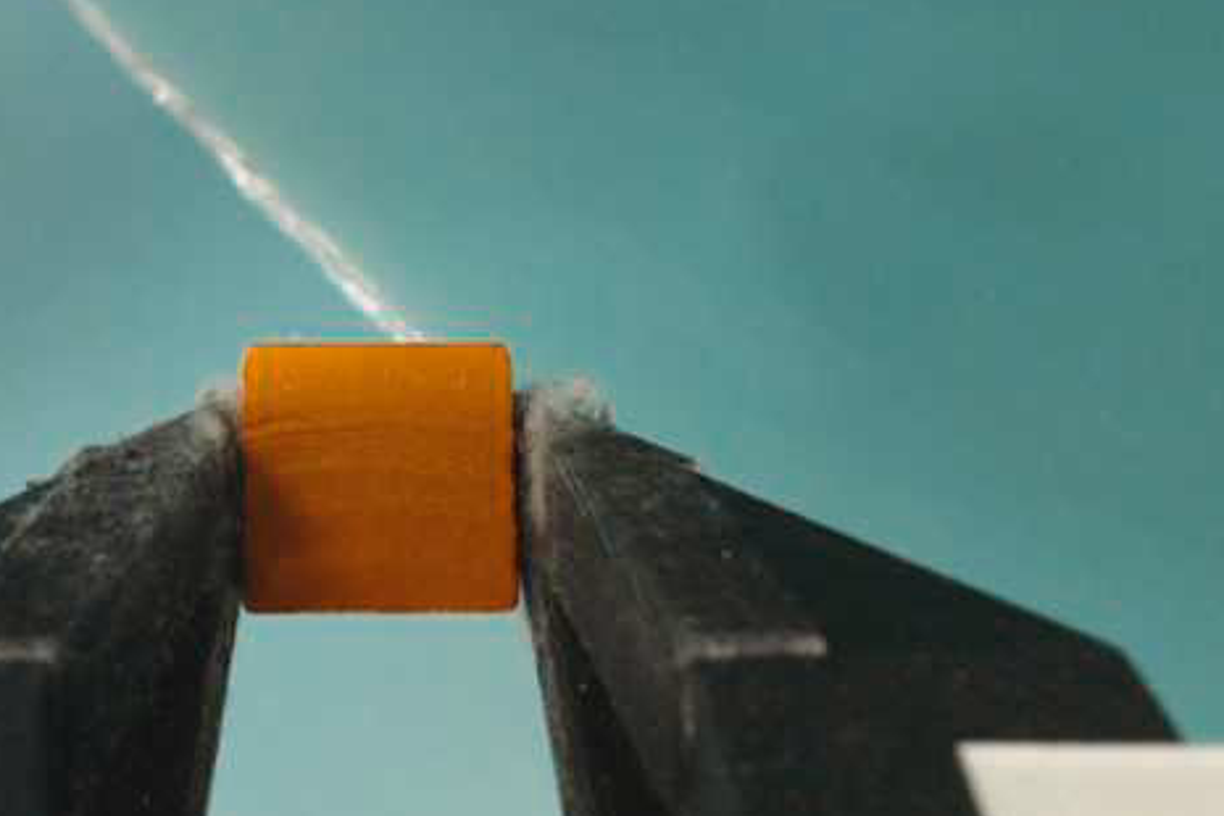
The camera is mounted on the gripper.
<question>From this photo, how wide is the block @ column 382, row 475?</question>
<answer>2.3 cm.</answer>
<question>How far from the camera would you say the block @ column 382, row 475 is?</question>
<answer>14.1 cm.</answer>
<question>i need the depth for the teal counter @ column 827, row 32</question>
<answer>31.7 cm.</answer>
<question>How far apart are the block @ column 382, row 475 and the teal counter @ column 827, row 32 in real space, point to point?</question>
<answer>20.7 cm.</answer>
